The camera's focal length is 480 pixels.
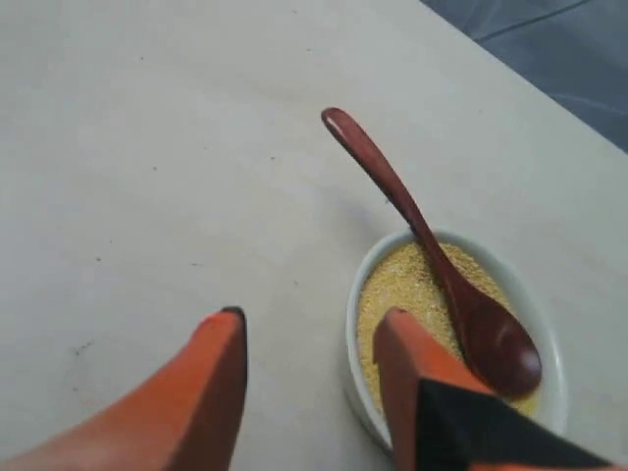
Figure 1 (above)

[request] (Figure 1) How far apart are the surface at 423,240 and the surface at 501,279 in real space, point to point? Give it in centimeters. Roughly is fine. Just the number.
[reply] 6
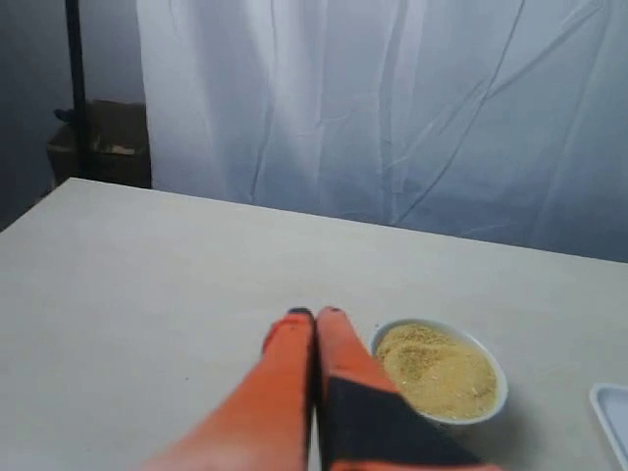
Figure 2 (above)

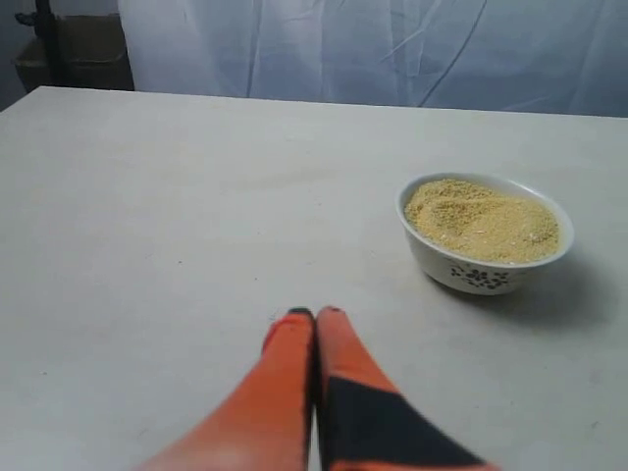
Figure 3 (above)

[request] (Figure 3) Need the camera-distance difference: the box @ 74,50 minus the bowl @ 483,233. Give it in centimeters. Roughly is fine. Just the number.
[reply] 48
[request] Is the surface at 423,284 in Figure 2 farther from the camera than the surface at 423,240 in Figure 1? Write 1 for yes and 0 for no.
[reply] 1
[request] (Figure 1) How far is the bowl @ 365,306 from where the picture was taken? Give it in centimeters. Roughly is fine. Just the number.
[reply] 22
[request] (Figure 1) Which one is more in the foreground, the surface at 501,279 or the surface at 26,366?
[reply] surface at 26,366
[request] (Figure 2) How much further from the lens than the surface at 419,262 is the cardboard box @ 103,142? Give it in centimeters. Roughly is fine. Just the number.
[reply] 26
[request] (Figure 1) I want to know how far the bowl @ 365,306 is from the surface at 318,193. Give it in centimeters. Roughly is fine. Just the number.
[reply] 10
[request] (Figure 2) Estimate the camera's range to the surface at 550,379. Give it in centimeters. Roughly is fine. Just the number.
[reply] 52
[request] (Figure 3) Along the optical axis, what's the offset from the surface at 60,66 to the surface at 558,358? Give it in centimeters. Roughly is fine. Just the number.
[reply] -48
